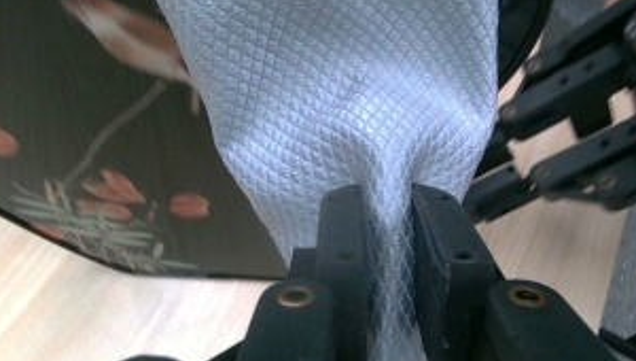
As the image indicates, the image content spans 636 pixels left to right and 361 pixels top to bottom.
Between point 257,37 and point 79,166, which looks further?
point 79,166

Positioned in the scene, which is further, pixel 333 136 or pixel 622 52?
pixel 622 52

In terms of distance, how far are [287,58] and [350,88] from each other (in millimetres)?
14

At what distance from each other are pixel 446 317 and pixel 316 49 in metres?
0.056

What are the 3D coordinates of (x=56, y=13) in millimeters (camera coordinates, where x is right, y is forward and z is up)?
(-63, 116, 40)

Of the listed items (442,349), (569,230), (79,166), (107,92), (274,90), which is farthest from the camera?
(569,230)

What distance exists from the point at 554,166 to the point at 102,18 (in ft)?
0.506

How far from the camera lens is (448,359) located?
75 mm

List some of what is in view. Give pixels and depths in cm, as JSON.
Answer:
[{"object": "painted bird", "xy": [119, 30], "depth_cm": 11.9}, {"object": "grey waffle-weave cleaning cloth", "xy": [348, 77], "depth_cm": 9.4}]

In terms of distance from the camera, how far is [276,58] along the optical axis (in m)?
0.092

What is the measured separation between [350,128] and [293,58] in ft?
0.060

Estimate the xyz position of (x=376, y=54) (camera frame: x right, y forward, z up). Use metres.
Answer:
(0.012, 0.093, 0.025)

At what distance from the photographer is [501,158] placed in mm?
190

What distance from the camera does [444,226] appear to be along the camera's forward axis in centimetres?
8.0

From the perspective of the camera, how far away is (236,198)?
184 millimetres

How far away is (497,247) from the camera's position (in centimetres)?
27.4

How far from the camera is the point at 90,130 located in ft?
0.500

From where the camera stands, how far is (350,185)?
94mm
